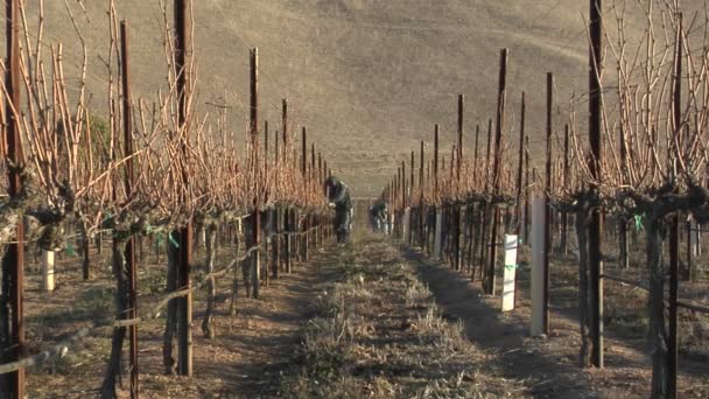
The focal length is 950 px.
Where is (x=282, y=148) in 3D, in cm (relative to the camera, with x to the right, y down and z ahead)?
(-152, -107, 2022)

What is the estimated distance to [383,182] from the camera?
7050 cm

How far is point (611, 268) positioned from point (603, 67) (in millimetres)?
12980

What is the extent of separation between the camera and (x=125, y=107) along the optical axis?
8008 millimetres

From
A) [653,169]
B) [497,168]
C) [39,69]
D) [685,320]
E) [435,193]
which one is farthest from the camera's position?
[435,193]

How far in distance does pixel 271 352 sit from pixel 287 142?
10.7 m

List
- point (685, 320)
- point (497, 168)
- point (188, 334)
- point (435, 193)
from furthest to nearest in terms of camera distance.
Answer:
1. point (435, 193)
2. point (497, 168)
3. point (685, 320)
4. point (188, 334)

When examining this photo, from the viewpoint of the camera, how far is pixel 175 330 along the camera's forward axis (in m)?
8.92

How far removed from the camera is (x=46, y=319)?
1255 cm

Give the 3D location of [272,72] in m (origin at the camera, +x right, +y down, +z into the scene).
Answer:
(-6.48, -9.97, 75.25)

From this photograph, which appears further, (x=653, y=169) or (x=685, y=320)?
(x=685, y=320)

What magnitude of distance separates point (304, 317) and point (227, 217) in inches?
102

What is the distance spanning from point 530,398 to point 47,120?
15.5ft

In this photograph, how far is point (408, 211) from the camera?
3934 centimetres

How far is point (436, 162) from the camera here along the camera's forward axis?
2659 centimetres

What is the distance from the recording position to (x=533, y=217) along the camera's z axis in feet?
35.0

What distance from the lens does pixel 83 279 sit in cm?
1761

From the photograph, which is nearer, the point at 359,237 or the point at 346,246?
the point at 346,246

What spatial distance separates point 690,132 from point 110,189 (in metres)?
4.51

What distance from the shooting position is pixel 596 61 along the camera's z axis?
8.87 m

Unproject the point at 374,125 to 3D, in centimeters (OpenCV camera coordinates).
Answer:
(159, -575, 7419)

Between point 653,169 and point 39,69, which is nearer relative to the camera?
point 39,69

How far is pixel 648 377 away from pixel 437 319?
13.1 feet
